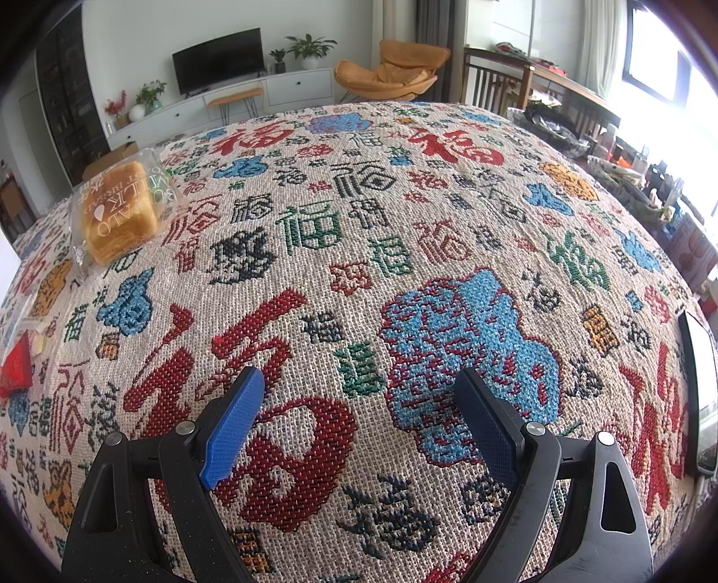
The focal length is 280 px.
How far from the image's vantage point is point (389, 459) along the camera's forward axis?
98 mm

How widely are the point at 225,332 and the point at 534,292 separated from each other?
0.600 feet

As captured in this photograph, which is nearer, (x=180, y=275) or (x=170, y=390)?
(x=170, y=390)

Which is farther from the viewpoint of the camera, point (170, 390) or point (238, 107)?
point (238, 107)

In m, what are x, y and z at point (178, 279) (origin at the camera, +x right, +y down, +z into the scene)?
(-0.120, -0.012, 0.161)

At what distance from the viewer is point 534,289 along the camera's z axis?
14.9 centimetres

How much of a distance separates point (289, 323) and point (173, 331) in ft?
0.236

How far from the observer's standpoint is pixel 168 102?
1766 mm

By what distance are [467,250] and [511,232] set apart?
5.0 centimetres

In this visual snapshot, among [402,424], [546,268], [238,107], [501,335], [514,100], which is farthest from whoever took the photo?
[238,107]

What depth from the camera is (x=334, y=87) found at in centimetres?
205.1

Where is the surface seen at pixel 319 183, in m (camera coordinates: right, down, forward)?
(-0.031, -0.098, 0.225)

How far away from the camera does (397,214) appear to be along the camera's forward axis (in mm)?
193

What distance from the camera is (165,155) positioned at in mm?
334

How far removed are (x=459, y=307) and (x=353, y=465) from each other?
95 mm

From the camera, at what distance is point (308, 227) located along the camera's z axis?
18.6cm

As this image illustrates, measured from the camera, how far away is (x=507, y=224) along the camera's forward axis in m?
0.188
